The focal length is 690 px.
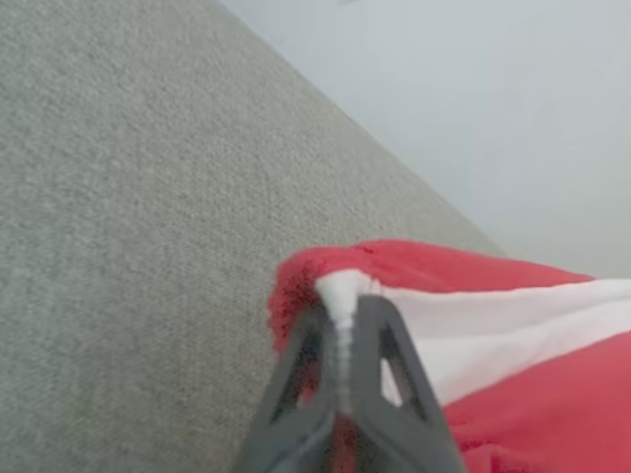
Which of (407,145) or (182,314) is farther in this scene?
(407,145)

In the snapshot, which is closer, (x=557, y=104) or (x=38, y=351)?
(x=38, y=351)

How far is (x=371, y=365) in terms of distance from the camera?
0.089m

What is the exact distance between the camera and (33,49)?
16.3 centimetres

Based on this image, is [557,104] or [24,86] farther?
[557,104]

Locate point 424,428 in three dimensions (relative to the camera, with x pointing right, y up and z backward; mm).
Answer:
(13, -23, -79)

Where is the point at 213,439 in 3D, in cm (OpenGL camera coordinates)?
(-2.1, -4.2, -13.8)

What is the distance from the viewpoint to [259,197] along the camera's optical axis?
0.206 metres

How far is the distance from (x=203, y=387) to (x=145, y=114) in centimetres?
7.8

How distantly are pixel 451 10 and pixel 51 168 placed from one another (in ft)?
1.191

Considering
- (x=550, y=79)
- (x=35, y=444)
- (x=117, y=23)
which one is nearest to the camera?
(x=35, y=444)

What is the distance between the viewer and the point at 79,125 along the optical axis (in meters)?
0.160

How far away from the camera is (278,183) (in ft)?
0.727

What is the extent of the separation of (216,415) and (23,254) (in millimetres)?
50

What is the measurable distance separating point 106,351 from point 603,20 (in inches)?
17.12

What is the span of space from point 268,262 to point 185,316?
4.2cm

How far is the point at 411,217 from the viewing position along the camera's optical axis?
30.8 centimetres

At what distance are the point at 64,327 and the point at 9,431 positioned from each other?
0.93 inches

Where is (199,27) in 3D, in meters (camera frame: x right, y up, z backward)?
(-0.039, 0.071, -0.241)

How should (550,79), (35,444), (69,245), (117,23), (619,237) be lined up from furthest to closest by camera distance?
(619,237)
(550,79)
(117,23)
(69,245)
(35,444)

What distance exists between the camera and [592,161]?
0.542m

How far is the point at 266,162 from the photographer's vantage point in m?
0.224

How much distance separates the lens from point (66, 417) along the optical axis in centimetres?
11.6
